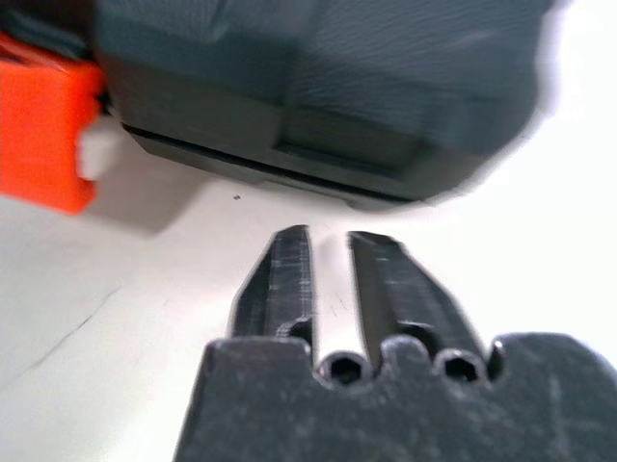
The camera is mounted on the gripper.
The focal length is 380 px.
The distance from the surface at (x=425, y=86) to the surface at (x=364, y=38) is 1.5 cm.
From where the picture was taken, the surface at (x=364, y=38) is about 7.1 cm away.
Between the surface at (x=425, y=86) and the surface at (x=188, y=271), the lens is nearest to the surface at (x=425, y=86).
The camera is separated from the surface at (x=452, y=102) by 7.5 cm.
The distance from the camera to the surface at (x=338, y=89) is 7.4 cm.
The surface at (x=174, y=262) lies at roughly 11.6 cm from the camera.
The camera is separated from the surface at (x=297, y=159) by 9.3 cm.
